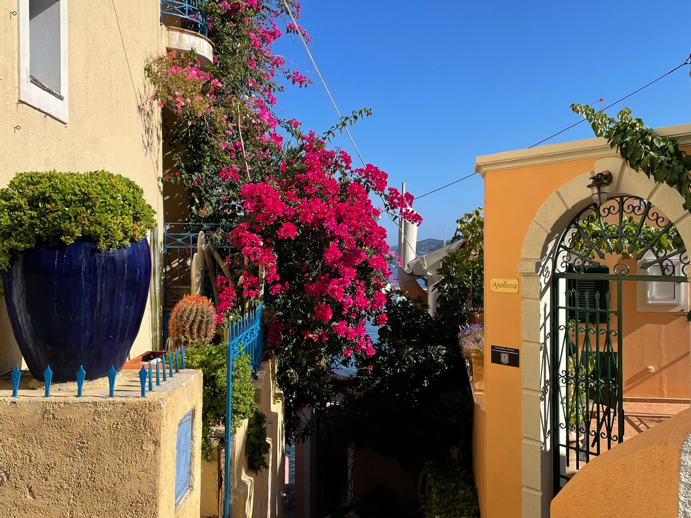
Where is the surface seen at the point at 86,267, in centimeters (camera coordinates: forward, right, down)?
(246, -131, 4)

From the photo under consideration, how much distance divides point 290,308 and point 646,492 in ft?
18.0

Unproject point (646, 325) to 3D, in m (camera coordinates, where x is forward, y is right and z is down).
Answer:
(8.42, 5.20, 1.16)

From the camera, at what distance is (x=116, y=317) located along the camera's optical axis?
8.49ft

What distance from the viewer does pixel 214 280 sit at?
22.0 feet

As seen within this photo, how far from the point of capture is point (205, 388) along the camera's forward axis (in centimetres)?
433

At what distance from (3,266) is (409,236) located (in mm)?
11162

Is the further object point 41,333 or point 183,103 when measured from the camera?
point 183,103

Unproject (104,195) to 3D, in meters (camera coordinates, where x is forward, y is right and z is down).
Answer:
(2.58, -1.27, -0.33)

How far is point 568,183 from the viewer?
4.91 meters

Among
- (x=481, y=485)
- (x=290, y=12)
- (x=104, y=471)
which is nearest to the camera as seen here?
(x=104, y=471)

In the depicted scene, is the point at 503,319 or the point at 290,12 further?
the point at 290,12

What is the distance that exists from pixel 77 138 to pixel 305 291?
3.29 m

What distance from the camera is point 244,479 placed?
15.3 feet

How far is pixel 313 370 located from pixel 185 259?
2.61 meters

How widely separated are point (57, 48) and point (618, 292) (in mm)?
5300

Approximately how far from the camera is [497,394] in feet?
18.2

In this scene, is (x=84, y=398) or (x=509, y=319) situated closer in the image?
(x=84, y=398)

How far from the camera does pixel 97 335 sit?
2.53 m

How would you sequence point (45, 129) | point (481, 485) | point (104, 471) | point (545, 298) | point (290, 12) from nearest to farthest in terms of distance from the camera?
point (104, 471)
point (45, 129)
point (545, 298)
point (481, 485)
point (290, 12)

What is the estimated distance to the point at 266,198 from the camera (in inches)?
233

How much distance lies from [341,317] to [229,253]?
1787 mm

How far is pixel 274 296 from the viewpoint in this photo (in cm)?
675
